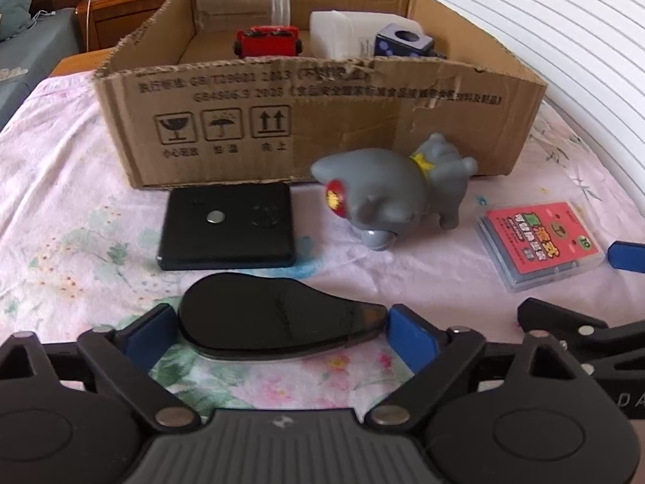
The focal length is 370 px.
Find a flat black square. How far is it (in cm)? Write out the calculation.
Pixel: (228, 227)
Opposite edges: (162, 229), (293, 224)
Span in pixels = sqrt((293 - 162)^2 + (229 - 224)^2) = 131 px
Real span ≈ 6.6 cm
Depth = focal length * real span / span in pixels = 370 * 6.6 / 131 = 18.6 cm
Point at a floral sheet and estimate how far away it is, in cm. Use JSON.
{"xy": [41, 236], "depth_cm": 18.2}
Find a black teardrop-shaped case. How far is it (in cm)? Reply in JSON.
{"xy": [282, 325], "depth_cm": 13.6}
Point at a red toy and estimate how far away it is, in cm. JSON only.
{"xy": [270, 40], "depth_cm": 25.9}
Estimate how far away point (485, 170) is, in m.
0.208
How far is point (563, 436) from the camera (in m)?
0.042
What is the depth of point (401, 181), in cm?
15.5
